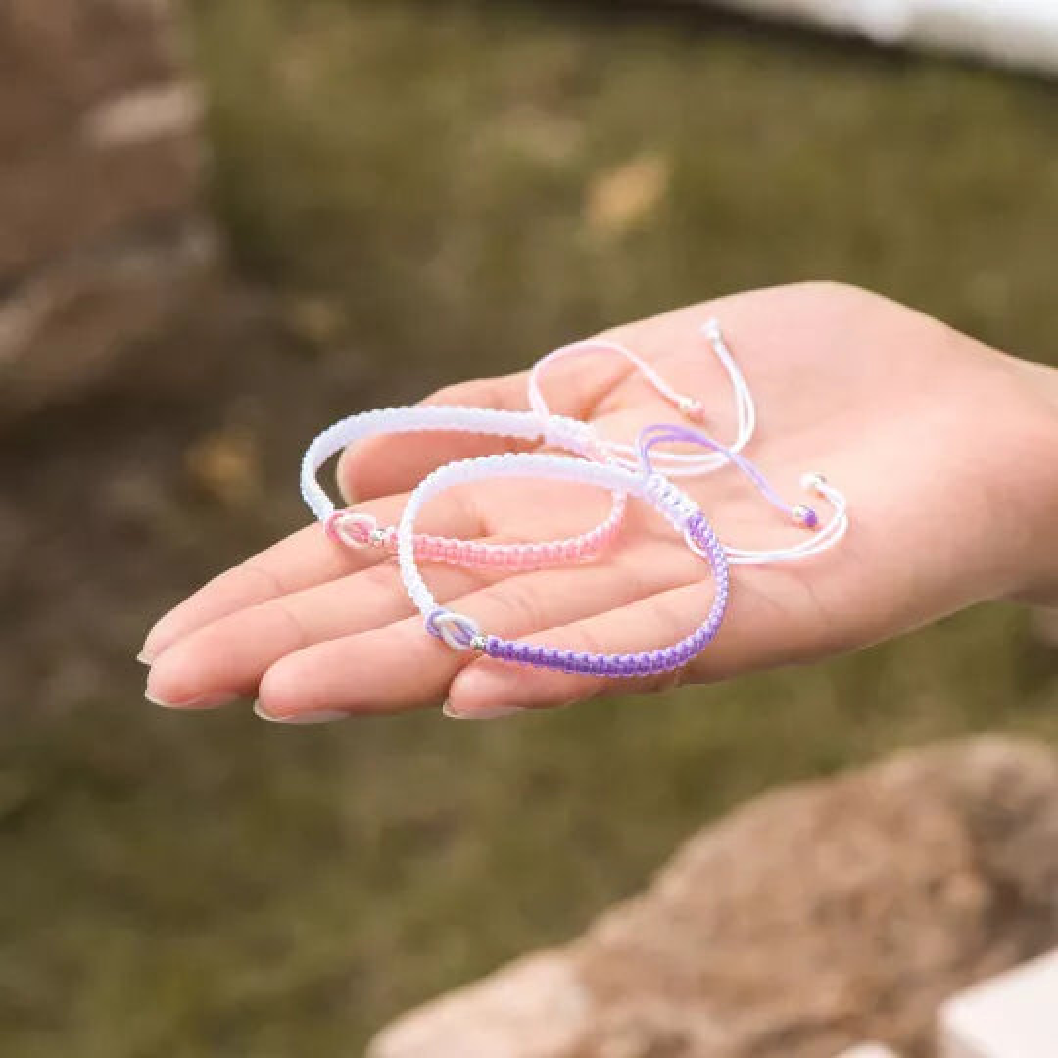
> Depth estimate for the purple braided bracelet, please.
44.7 centimeters.
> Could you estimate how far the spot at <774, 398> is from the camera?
48.5 centimeters.
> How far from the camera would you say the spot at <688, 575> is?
43.0 centimeters.
